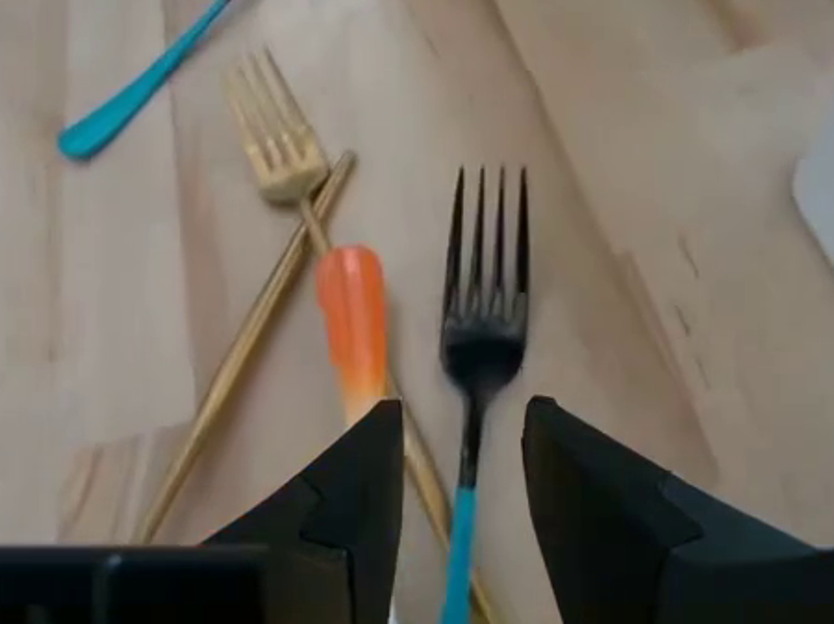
Pulling a string tight with the teal-blue handle near (x=86, y=137) as the anchor and the blue-handled fork near (x=484, y=313) as the far end, which way does it stretch in the image, right or left?
a. right
b. left
-> a.
If the image is given a quarter turn clockwise, would the teal-blue handle near (x=86, y=137) end up above or below the gold stem near (x=288, y=269)?
a. below
b. above
-> b.
Moving a pointer rightward across the image, is the gold stem near (x=288, y=269) reached after the blue-handled fork near (x=484, y=313)?
a. yes
b. no
-> b.
